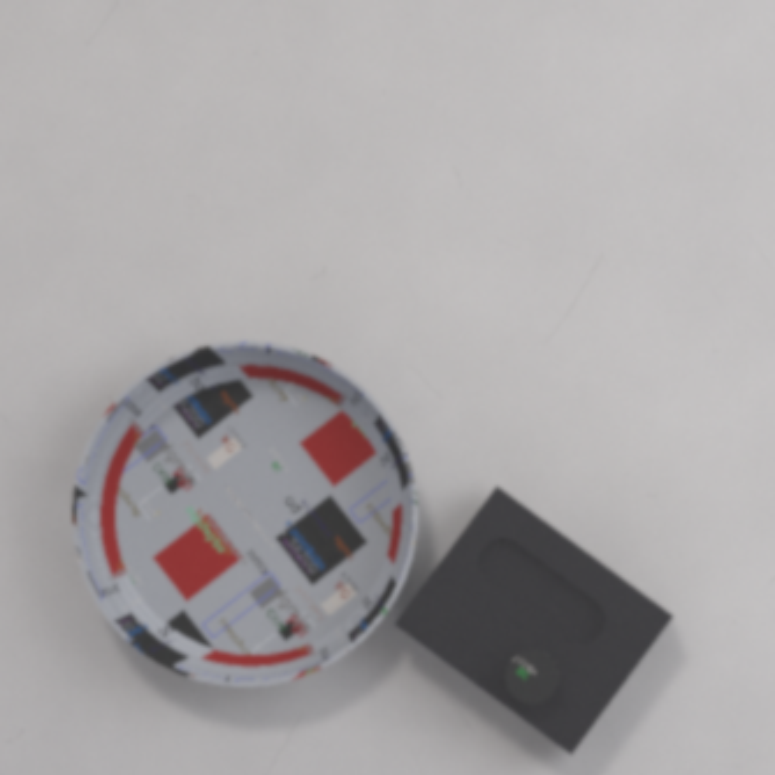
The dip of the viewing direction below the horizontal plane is 82 deg.
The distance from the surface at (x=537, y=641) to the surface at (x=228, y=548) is 13.4 centimetres.
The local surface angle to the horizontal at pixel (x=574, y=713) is 0 deg.
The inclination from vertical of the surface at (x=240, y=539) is 90 deg.
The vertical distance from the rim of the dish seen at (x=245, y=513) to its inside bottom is 2.4 centimetres.
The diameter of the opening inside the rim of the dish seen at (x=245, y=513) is 13.4 centimetres.
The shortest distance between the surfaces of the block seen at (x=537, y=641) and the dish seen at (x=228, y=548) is 0.5 centimetres.
